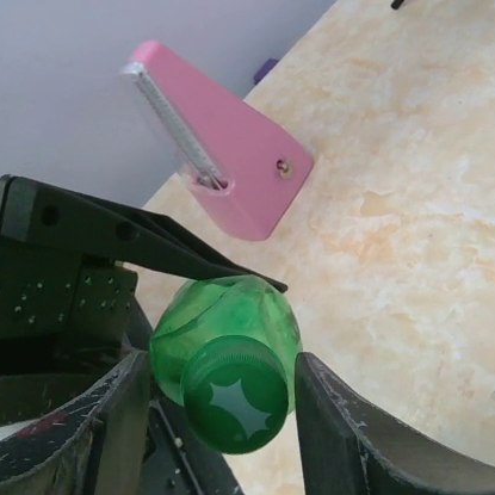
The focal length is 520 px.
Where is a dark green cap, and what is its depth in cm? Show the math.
Location: (234, 384)
Opposite edges: (228, 337), (242, 452)
Span in pixels = sqrt((242 - 228)^2 + (452 - 337)^2) = 116 px
Physical span: about 3.2 cm
Depth = focal length * physical span / span in pixels = 520 * 3.2 / 116 = 14.3 cm
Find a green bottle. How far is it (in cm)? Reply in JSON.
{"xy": [223, 346], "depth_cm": 14.6}
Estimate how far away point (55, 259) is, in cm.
20.7
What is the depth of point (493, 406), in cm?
31.8
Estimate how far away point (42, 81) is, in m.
0.649
